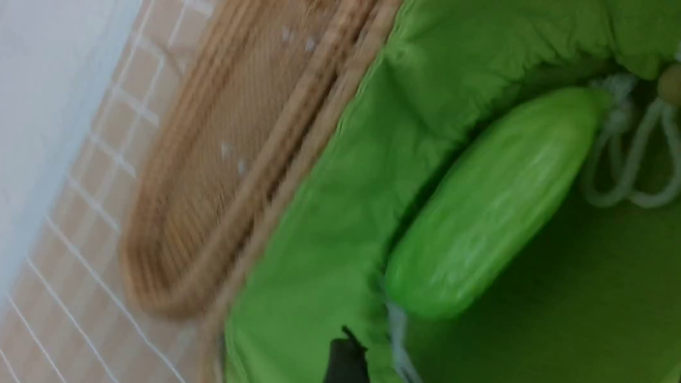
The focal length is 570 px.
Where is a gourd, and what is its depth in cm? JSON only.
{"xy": [490, 204], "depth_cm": 22.6}
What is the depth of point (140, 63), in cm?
46.3
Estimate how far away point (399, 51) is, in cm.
20.0
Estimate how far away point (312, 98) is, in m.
0.222
